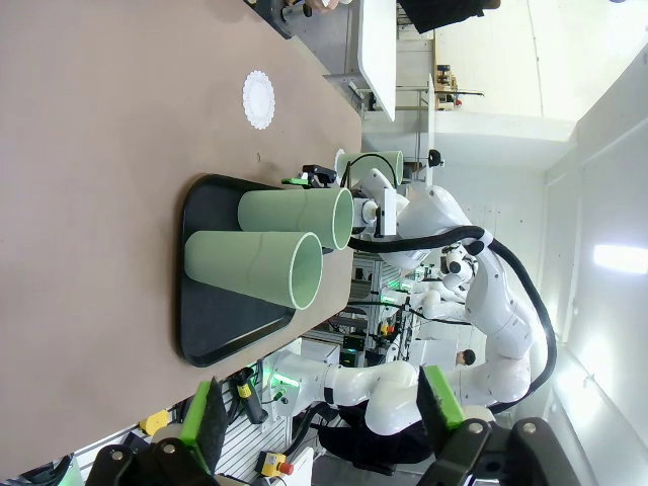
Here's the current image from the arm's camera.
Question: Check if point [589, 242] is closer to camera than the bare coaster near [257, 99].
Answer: nope

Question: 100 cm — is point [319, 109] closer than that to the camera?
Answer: yep

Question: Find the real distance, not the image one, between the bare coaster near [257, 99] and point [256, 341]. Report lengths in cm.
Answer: 40.0

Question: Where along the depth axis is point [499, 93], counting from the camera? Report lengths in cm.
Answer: 369.2

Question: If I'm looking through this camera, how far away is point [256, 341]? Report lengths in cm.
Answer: 60.1

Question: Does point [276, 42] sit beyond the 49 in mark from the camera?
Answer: nope

